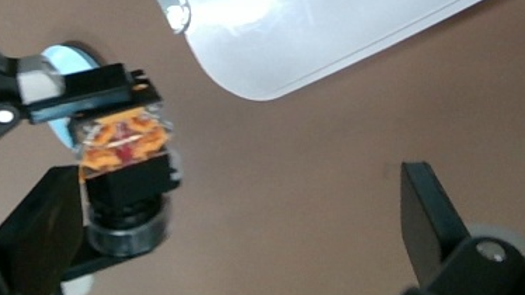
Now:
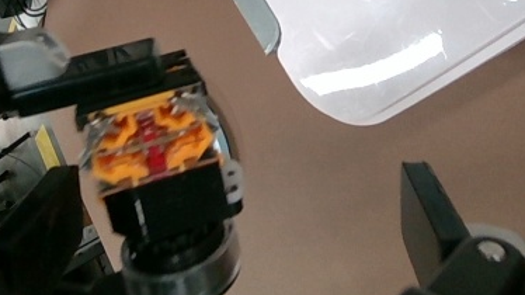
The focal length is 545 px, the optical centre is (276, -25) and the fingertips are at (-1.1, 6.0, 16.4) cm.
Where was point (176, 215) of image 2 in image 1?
[136, 190]
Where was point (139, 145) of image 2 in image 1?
[115, 142]
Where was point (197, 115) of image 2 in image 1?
[157, 122]
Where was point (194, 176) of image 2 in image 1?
[151, 163]
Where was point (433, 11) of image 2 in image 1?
[326, 16]
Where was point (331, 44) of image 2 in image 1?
[238, 32]
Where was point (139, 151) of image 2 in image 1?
[115, 146]
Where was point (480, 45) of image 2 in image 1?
[360, 47]
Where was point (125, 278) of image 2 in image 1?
[89, 230]
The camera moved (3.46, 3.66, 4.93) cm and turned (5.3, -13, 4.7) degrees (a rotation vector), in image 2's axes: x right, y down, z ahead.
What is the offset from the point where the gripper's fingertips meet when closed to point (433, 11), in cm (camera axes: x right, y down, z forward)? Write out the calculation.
In image 1: (326, 16)
Lens distortion: small
With the camera's turn undone = (326, 16) rotated by (-5.3, 13, -4.7) degrees = (463, 61)
Parallax in y = 61 - 11 = 50 px
Pixels from centre = 61 - (-25) = 86 px
Depth = (focal length · move down - pixels from centre · move ahead) / parallax = (545 · 3.66 - 86 · 4.93) / 50 = (1994.7 - 423.98) / 50 = 1570.72 / 50 = 31.4 cm
Right of the camera = (x - centre x) · depth / focal length = (433 - 276) · 31.4 / 545 = 9.0 cm
Down from the camera = (y - centre y) · depth / focal length = (11 - (-25)) · 31.4 / 545 = 2.1 cm
From the fingertips = (right, down, depth) - fingertips = (9.0, 2.1, 31.4) - (-1.1, 6.0, 16.4) = (10.1, -3.9, 15.0) cm
Would closing now pinch that exact spot? no
